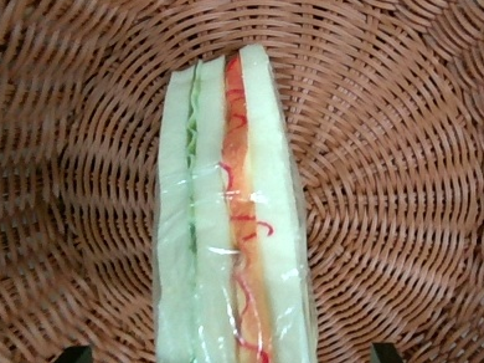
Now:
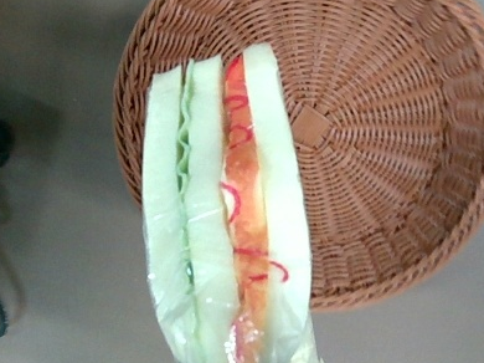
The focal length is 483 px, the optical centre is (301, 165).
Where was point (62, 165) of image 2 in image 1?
out of view
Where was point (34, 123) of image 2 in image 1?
out of view
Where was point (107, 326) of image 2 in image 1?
out of view
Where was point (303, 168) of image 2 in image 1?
hidden
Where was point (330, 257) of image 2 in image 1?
out of view
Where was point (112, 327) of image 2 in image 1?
out of view
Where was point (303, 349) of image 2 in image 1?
moved
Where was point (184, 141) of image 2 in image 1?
moved
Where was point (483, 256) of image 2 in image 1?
out of view
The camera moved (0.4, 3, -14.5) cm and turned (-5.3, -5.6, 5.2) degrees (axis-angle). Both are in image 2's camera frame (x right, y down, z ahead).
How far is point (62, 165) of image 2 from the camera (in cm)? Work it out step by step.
In image 1: out of view, so can't triangulate
Estimated depth ≈ 43.3 cm
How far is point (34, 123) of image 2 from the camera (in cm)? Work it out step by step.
In image 1: out of view, so can't triangulate
Estimated depth ≈ 42.2 cm
